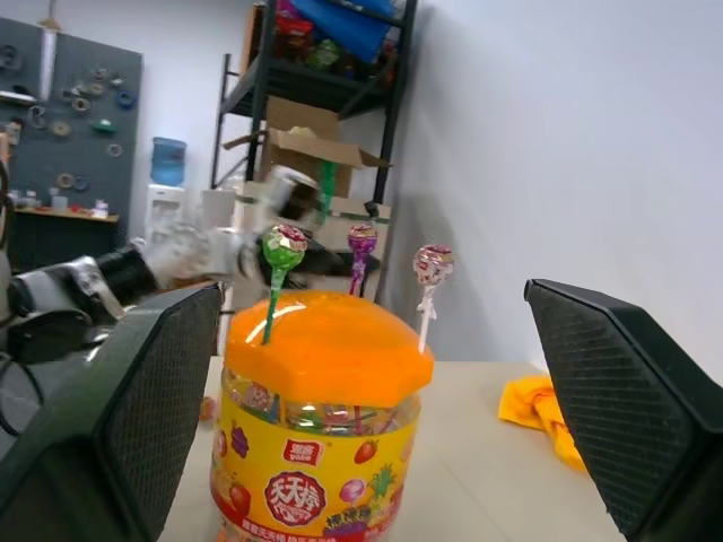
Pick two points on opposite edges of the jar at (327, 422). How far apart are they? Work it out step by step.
Real size ≈ 14.0 cm
Endpoints: (219, 409), (414, 434)
Size in pixels = √((414 − 219)² + (434 − 409)²) = 197 px
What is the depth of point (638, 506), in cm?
6.5
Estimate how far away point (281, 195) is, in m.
0.45
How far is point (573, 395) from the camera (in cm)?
8.2
